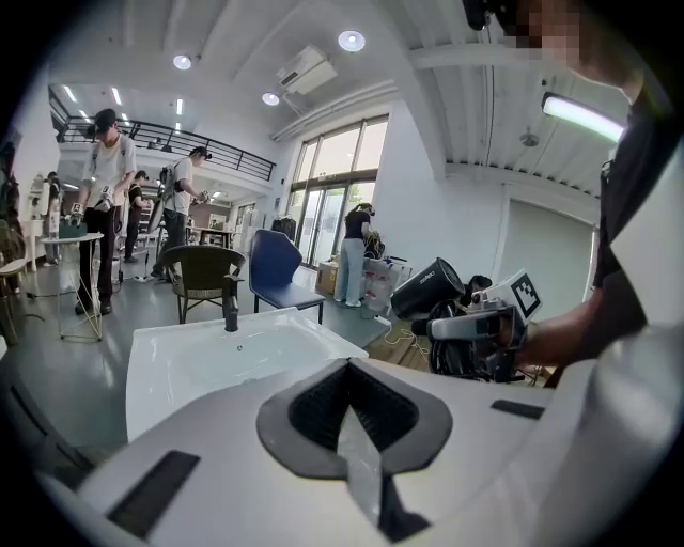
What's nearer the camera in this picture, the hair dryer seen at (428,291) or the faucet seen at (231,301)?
the hair dryer
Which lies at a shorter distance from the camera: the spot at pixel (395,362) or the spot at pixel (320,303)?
the spot at pixel (320,303)
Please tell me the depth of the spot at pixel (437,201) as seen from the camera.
2.3 m
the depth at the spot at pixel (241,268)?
1.0 m
